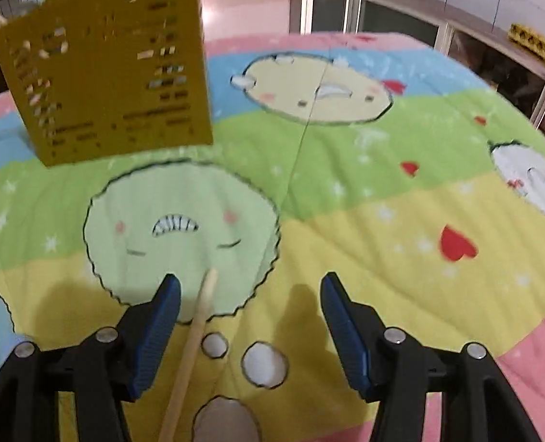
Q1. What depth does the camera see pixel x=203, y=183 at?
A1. I'd say 18 centimetres.

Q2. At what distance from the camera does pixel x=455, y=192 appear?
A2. Looks like 18 centimetres.

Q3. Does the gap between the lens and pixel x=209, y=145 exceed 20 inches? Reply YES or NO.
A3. NO

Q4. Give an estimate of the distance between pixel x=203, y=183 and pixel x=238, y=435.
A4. roughly 14 centimetres

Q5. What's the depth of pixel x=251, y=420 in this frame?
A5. Roughly 10 centimetres from the viewpoint.

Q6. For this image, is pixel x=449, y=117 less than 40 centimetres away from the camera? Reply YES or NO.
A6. YES

